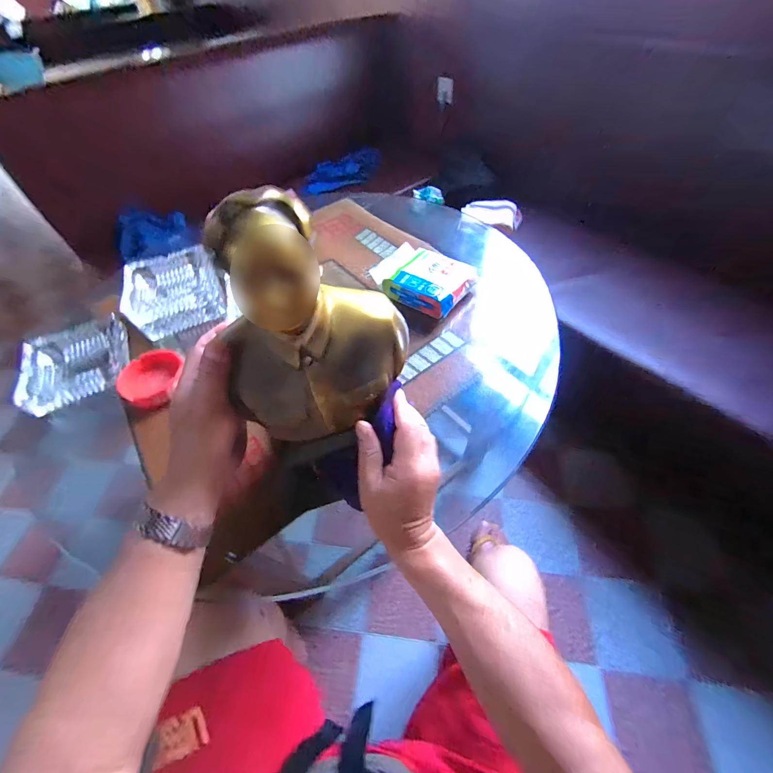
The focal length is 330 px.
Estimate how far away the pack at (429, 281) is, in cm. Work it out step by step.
Opposite edges: (381, 261), (465, 297)
Physical size ≈ 17.6 cm
Size in pixels = √((465 - 381)² + (297 - 261)²) = 91 px
Distance from the camera = focal length · physical size / size in pixels = 330 · 17.6 / 91 = 63.8 cm
